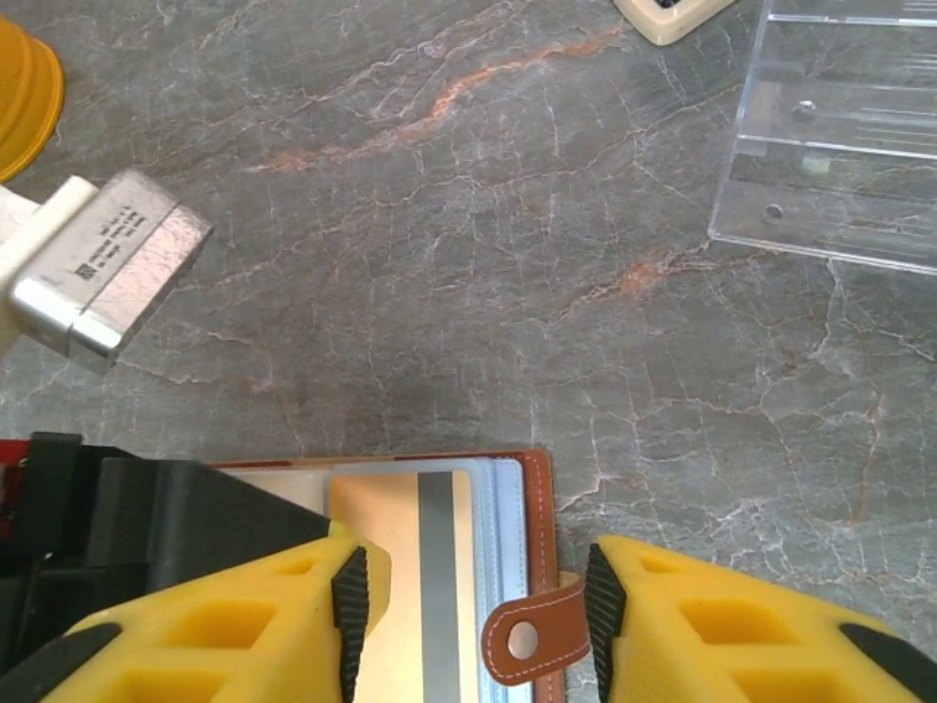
**Question:** Suppose someone pokes the yellow pen bucket @ (31, 72) so it slides left in the picture; does it go away from the centre or toward the centre of the frame?
**Answer:** away from the centre

**Question:** Which of the image's two halves, right or left, should you print if you want the part of the yellow pen bucket @ (31, 72) in the print?
**Answer:** left

